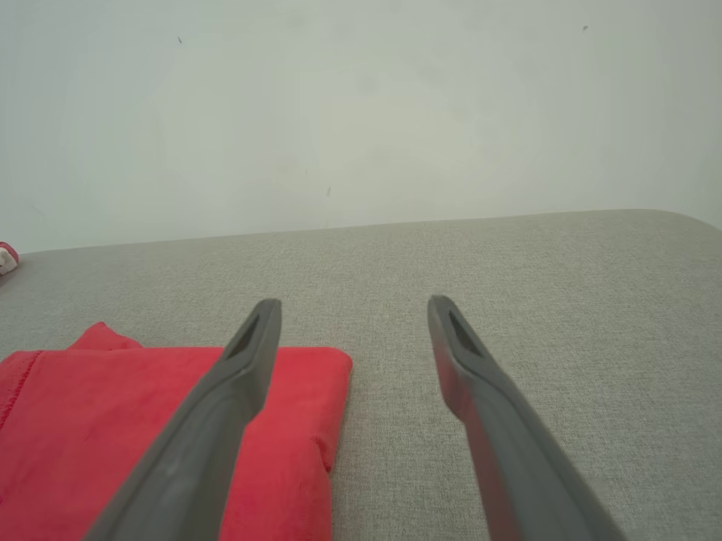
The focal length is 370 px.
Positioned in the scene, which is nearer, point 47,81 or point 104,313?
point 104,313

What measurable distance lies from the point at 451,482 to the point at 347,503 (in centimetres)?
5.3

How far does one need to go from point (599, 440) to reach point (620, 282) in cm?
16.5

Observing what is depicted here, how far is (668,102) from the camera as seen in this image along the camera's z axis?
52.5 cm

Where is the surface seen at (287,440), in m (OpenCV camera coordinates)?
(-0.035, 0.082, 0.172)

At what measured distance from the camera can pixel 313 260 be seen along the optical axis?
384 millimetres

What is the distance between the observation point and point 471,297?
0.30 metres

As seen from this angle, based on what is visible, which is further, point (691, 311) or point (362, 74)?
point (362, 74)

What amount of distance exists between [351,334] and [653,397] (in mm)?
191

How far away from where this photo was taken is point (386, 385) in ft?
0.74

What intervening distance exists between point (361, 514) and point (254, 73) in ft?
1.96

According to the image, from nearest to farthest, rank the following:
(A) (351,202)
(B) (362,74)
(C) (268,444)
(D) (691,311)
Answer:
(C) (268,444) < (D) (691,311) < (B) (362,74) < (A) (351,202)

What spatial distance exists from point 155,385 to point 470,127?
543 millimetres

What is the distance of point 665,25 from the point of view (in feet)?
1.59

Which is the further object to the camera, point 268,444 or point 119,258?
point 119,258

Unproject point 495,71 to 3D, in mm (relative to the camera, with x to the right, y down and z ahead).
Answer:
(191, -282, 535)

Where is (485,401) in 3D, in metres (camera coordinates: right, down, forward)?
(0.025, 0.027, 0.072)

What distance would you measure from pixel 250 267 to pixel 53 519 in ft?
0.85

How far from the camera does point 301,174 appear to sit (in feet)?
2.08

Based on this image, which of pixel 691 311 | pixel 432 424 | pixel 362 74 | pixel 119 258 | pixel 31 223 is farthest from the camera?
pixel 31 223

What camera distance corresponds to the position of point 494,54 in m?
0.53

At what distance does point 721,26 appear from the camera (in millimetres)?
476

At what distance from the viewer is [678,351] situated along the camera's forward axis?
0.740 feet
